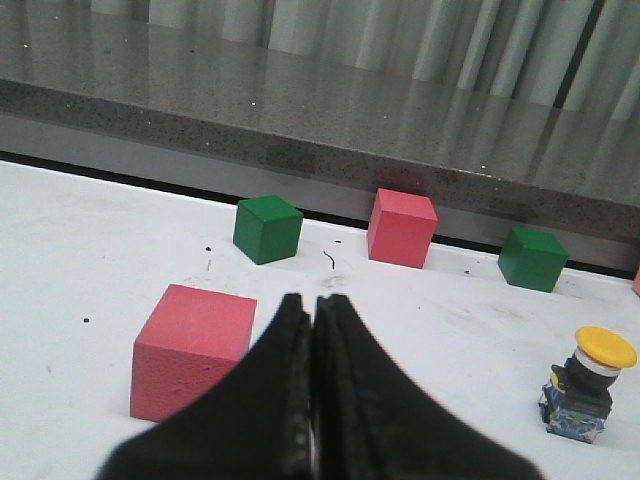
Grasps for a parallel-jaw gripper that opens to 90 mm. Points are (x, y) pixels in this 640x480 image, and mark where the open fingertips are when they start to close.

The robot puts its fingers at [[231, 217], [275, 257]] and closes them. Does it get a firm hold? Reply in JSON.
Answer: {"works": true}

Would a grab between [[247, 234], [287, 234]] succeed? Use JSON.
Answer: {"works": false, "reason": "too_narrow"}

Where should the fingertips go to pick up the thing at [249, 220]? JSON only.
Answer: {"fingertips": [[230, 234], [302, 234]]}

